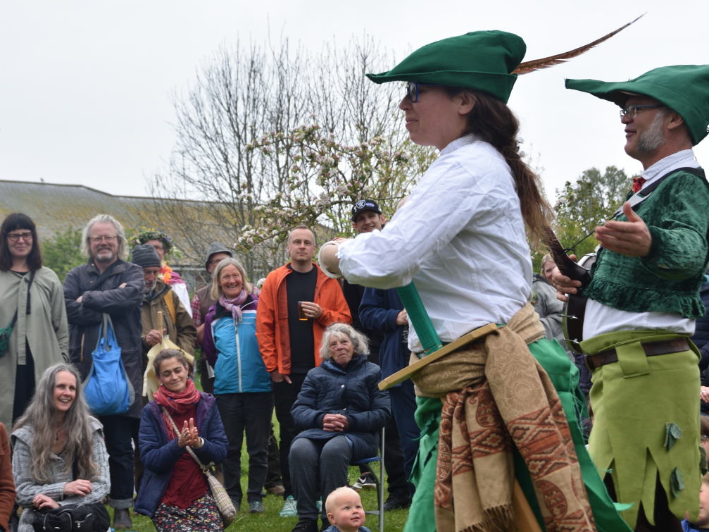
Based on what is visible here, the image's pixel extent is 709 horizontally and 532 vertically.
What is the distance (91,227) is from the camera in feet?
25.7

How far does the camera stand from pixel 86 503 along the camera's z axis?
6.25 metres

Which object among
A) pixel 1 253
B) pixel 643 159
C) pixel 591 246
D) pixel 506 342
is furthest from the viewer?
pixel 591 246

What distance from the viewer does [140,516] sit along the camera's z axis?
25.6ft

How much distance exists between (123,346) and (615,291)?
16.7ft

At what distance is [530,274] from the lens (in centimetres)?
286

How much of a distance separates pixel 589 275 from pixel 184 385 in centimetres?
423

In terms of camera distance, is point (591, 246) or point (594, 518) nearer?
point (594, 518)

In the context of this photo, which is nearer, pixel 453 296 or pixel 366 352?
pixel 453 296

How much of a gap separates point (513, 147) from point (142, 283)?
514 cm

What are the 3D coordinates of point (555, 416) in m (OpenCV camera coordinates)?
(0.51, 0.38, 2.69)

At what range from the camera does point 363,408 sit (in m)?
7.16

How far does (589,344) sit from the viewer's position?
345 cm

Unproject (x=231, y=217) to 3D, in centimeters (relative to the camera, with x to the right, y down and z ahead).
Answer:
(-298, -117, 2486)

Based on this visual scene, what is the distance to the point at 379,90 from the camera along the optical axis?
23707mm

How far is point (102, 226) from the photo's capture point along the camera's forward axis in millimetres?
7766

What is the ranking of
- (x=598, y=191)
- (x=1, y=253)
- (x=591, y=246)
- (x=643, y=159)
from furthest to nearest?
(x=598, y=191) → (x=591, y=246) → (x=1, y=253) → (x=643, y=159)

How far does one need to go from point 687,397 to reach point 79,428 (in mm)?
4307

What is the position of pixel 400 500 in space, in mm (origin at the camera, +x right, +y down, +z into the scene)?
(340, 1731, 7726)

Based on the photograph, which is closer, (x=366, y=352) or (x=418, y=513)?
(x=418, y=513)

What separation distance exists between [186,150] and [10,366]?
1917cm

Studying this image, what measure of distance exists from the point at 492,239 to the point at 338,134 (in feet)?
69.8

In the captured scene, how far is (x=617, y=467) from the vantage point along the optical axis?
3.31 m
